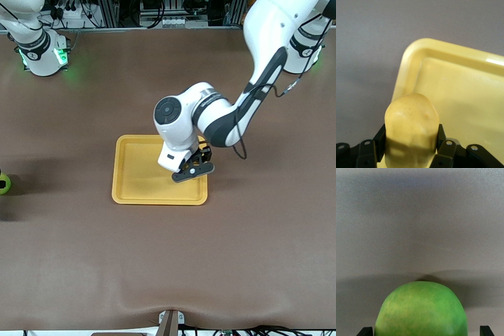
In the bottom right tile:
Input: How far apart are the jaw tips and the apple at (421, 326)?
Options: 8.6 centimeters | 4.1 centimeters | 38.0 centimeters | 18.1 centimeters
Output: 4.1 centimeters
